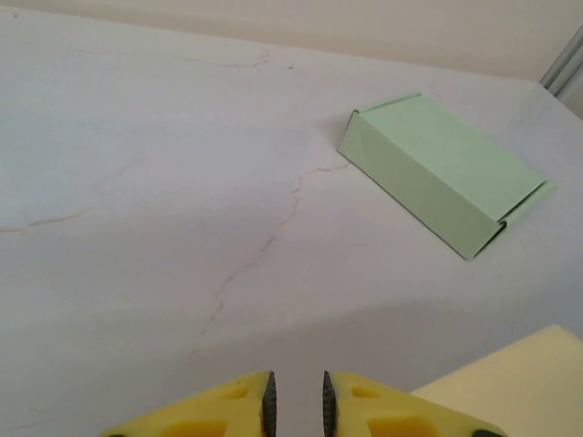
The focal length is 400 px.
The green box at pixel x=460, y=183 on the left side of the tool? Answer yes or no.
no
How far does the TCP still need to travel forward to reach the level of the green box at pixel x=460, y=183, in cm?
22.4
